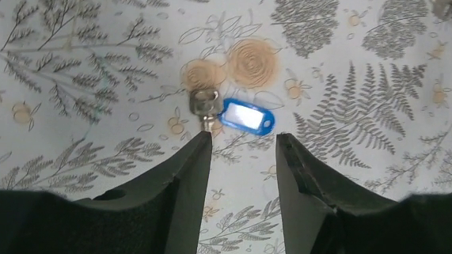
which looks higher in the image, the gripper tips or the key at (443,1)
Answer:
the key at (443,1)
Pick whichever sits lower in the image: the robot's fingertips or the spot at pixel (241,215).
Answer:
the spot at pixel (241,215)
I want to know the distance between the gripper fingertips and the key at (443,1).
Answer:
about 255 mm
